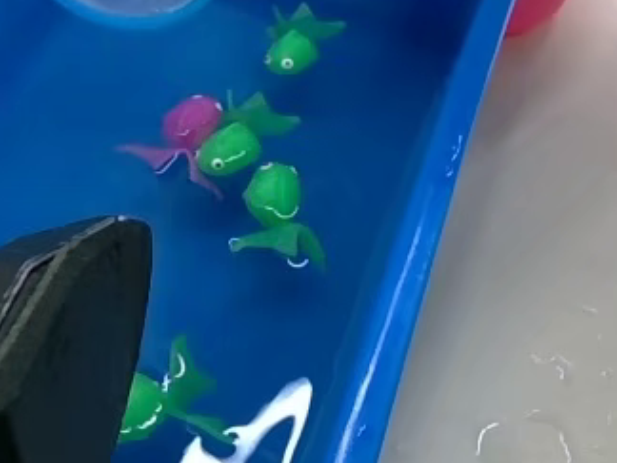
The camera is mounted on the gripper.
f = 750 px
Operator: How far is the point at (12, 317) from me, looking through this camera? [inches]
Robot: Roughly 2.6 inches.
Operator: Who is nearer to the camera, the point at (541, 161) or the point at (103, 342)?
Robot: The point at (103, 342), it seems.
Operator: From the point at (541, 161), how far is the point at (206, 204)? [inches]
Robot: Close to 5.0 inches.
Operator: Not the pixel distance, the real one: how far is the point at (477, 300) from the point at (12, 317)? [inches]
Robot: About 6.8 inches, straight-line.
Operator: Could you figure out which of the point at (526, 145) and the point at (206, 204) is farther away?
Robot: The point at (526, 145) is further away.
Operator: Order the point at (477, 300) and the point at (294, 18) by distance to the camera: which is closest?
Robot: The point at (477, 300) is nearer the lens.
